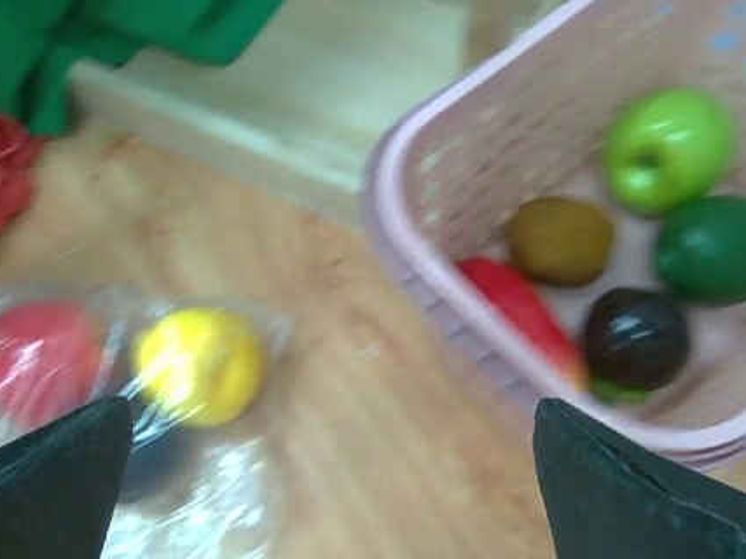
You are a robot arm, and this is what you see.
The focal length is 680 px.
If a sheet slid horizontally across the camera's lens and covered the yellow fruit at (200, 362) before the red fruit at (498, 282), which side did it come in from, right or left? Answer: left
Which way would a fan aimed from the dark purple fruit at (635, 336) at the yellow fruit at (200, 362) push the air, left or right as seen by the camera? Answer: left
Printed on a clear overhead transparency and flipped over, which side of the red fruit at (498, 282) would the dark purple fruit at (635, 336) show up on, right or left? Answer: left
